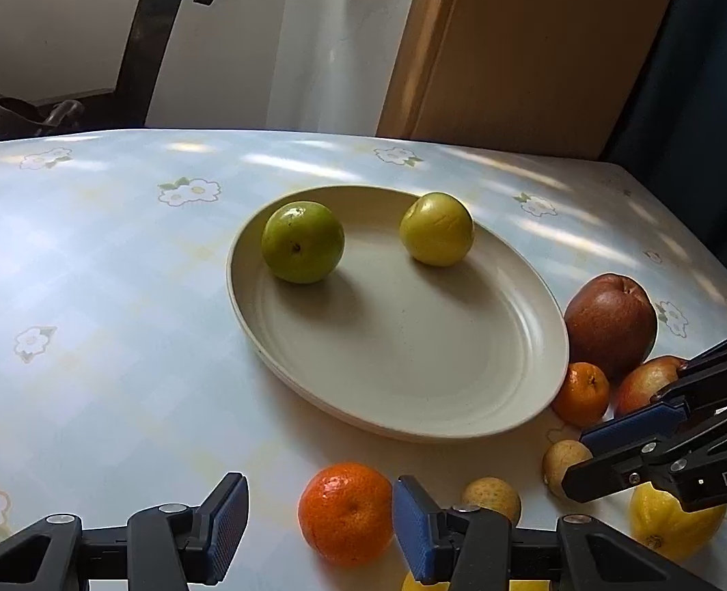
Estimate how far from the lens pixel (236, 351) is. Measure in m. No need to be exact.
The depth is 0.25 metres.
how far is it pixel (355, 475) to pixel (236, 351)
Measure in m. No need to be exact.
Looks like 0.10 metres.
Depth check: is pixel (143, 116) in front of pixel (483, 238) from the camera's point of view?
No.
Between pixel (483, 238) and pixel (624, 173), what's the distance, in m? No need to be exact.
I get 0.44 metres.
